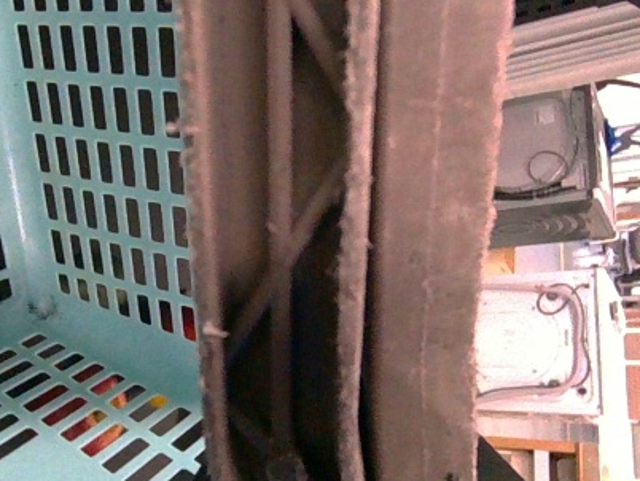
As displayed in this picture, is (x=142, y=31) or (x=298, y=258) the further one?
(x=142, y=31)

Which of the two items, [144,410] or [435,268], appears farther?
[144,410]

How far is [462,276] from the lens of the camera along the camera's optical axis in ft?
0.236

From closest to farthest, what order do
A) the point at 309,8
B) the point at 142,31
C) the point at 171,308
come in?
the point at 309,8 < the point at 142,31 < the point at 171,308

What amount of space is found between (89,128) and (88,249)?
0.070 metres

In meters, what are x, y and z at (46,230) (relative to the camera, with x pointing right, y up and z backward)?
(-0.156, 0.006, -0.353)

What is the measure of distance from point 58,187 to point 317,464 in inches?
12.13

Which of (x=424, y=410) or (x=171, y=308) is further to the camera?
(x=171, y=308)

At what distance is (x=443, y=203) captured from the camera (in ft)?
0.232

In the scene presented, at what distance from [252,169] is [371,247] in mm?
16

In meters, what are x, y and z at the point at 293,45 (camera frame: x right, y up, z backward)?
(-0.003, 0.021, -0.070)

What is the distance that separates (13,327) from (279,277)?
0.334 m

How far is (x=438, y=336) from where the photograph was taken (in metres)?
0.071

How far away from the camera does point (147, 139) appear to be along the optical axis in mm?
301

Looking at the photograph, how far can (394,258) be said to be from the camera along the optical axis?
0.231 ft

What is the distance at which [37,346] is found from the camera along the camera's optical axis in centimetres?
35.4

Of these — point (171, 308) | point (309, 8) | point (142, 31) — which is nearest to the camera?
point (309, 8)

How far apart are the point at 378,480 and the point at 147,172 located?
0.264 m

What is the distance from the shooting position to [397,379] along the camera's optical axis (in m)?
0.070

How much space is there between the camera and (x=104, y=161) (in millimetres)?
319

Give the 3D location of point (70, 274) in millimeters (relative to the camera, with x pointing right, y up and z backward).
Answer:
(-144, -20, -357)

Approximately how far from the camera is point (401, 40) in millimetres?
67
